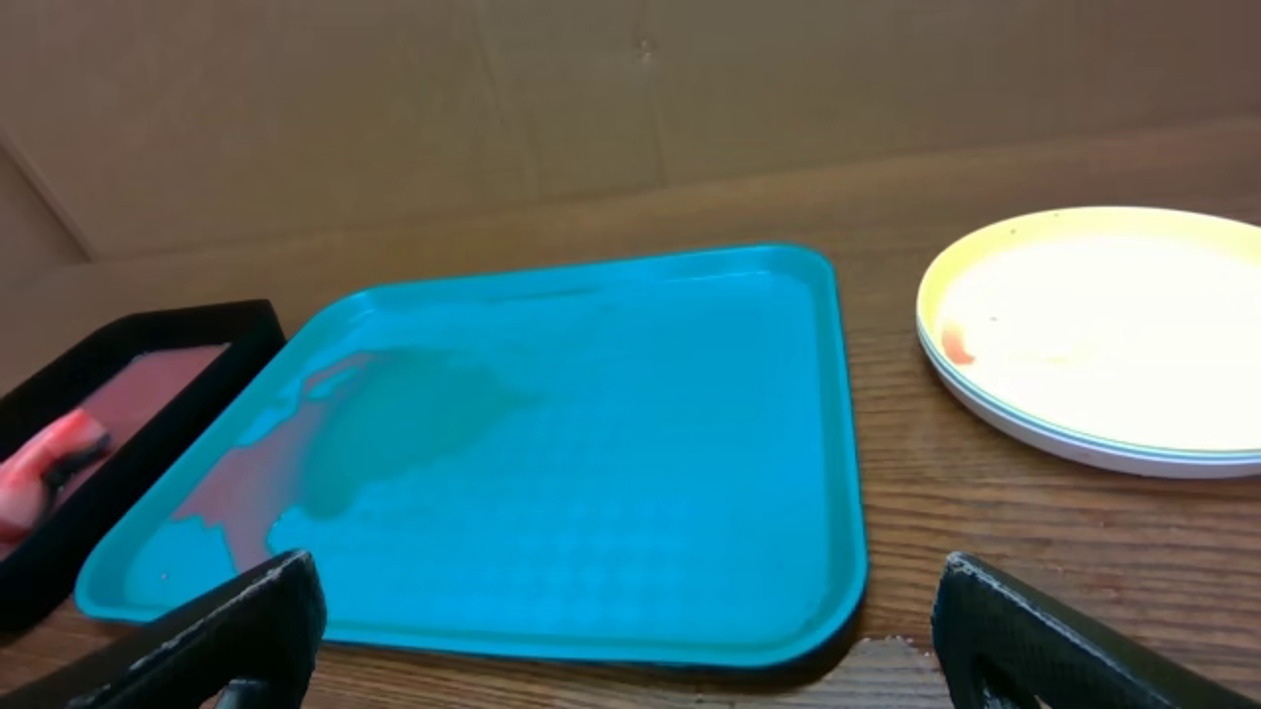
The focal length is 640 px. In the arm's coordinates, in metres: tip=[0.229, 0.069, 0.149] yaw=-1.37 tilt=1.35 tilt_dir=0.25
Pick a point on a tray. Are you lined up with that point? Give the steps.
Tray: at (42, 562)
Spot straight below the gripper: below the image
Error right in the image ≈ -0.355 m
Error up in the image ≈ 0.148 m
Image right, in the arm's axes = (cos(yaw), sin(yaw)) = (cos(-1.37), sin(-1.37)) = (0.199, -0.980)
Image up, in the arm's axes = (-sin(yaw), cos(yaw)) = (0.980, 0.199)
Move = error right · image right + error up · image up = -0.355 · (0.199, -0.980) + 0.148 · (0.980, 0.199) = (0.074, 0.377) m
Target = tip + move = (0.229, 0.069) + (0.074, 0.377) = (0.303, 0.446) m
Distance to move = √(0.074² + 0.377²) = 0.384 m
Lined up (within 0.02 m)? 0.384 ≥ 0.02, so no
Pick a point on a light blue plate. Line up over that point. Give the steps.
Light blue plate: at (540, 446)
Spot straight below the gripper: below the image
Error right in the image ≈ -0.085 m
Error up in the image ≈ 0.199 m
Image right, in the arm's axes = (cos(yaw), sin(yaw)) = (cos(-1.37), sin(-1.37)) = (0.199, -0.980)
Image up, in the arm's axes = (-sin(yaw), cos(yaw)) = (0.980, 0.199)
Move = error right · image right + error up · image up = -0.085 · (0.199, -0.980) + 0.199 · (0.980, 0.199) = (0.178, 0.123) m
Target = tip + move = (0.229, 0.069) + (0.178, 0.123) = (0.407, 0.192) m
Distance to move = √(0.178² + 0.123²) = 0.216 m
Lined up before moving (within 0.02 m)? 0.216 ≥ 0.02, so no
